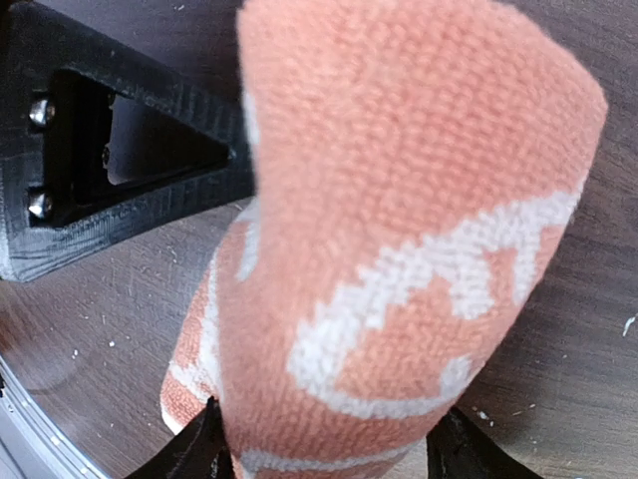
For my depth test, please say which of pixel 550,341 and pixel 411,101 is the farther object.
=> pixel 550,341
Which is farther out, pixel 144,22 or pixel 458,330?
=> pixel 144,22
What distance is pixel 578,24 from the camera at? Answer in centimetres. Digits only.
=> 6.8
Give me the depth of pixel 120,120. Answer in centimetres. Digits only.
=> 12.5
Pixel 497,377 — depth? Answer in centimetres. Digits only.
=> 9.1
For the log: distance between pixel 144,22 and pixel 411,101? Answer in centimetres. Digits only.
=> 13.6
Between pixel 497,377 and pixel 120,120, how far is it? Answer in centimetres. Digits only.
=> 17.7
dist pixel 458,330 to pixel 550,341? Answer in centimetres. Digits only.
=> 5.3
